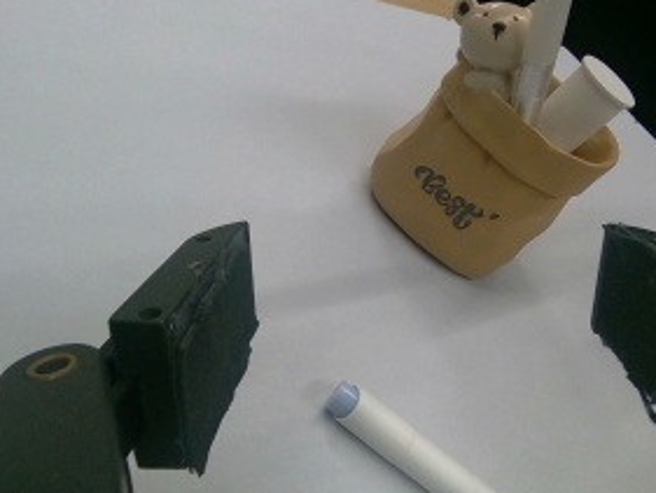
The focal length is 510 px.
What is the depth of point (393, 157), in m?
0.22
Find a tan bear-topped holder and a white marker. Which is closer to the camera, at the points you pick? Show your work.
Tan bear-topped holder: at (475, 183), depth: about 20.4 cm
White marker: at (360, 414), depth: about 15.7 cm
Compare the depths: 15.7 < 20.4
Answer: white marker
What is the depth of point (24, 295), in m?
0.14
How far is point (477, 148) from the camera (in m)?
0.20
